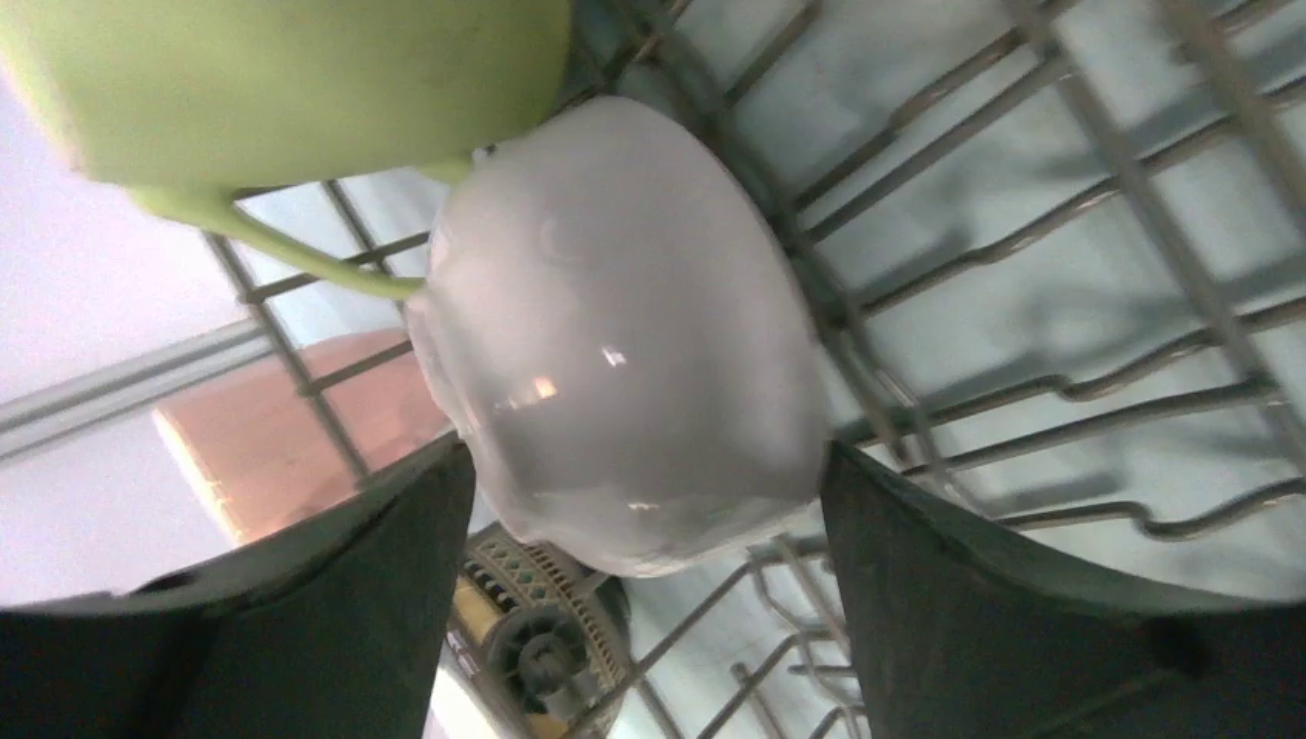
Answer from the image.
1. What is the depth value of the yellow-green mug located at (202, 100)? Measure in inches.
It's about 4.6 in away.
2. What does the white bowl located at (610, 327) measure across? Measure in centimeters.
That'd be about 7.1 cm.
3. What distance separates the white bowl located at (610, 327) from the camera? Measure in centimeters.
The camera is 11.8 cm from the white bowl located at (610, 327).
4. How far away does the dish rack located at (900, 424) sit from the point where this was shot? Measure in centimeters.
Roughly 15.7 cm from the viewpoint.
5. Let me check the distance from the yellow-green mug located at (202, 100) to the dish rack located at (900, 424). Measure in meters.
Straight line: 0.157 m.
